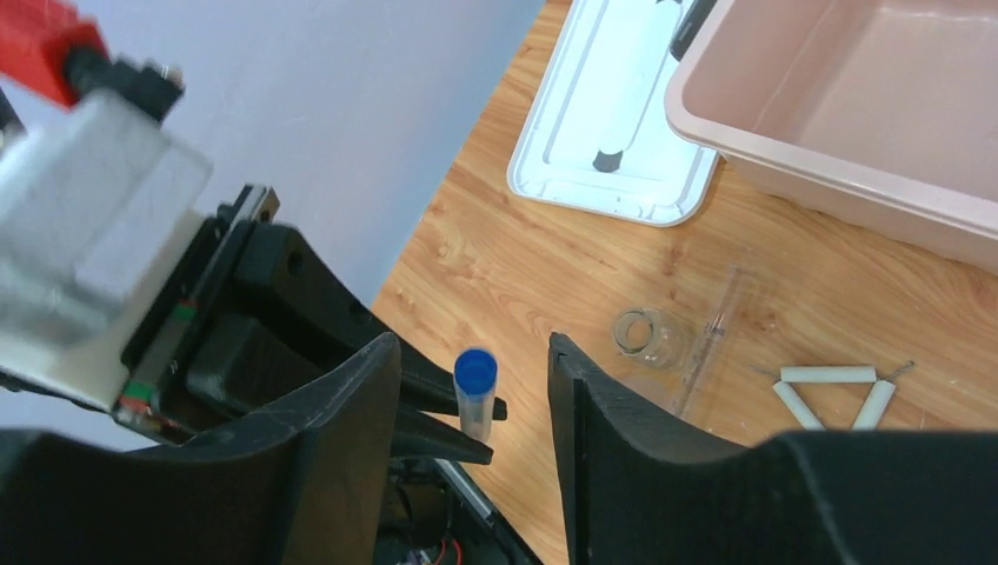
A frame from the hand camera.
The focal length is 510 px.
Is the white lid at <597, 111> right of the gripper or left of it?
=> From the hand's current position, the white lid at <597, 111> is to the right.
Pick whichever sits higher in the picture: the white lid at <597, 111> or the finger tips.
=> In the picture, the white lid at <597, 111> appears higher than the finger tips.
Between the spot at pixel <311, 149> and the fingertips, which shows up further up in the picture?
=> The spot at pixel <311, 149> is further up in the picture.
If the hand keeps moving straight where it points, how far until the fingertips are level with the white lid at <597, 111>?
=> Along the tool axis, the white lid at <597, 111> sits beyond the tool tip by 39.5 centimetres.
